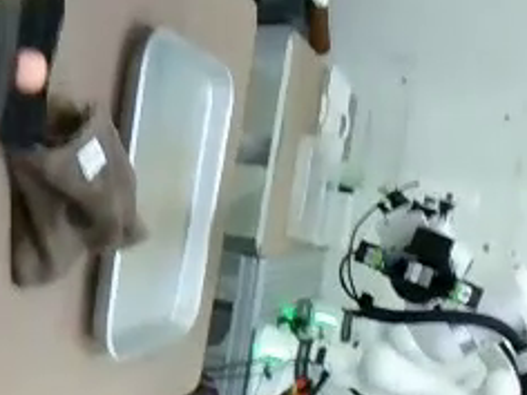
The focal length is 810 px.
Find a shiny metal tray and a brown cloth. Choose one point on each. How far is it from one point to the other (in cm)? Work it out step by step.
Shiny metal tray: pixel (177, 110), depth ≈ 95.7 cm
Brown cloth: pixel (72, 184), depth ≈ 65.0 cm
Difference across the image ≈ 13.5 cm
Depth difference = 95.7 - 65.0 = 30.7 cm
Distance = √(difference across the image² + depth difference²) = √(13.5² + 30.7²) = 33.5 cm
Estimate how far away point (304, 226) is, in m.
2.380
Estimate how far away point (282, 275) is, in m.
2.372
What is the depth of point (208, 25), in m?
1.016
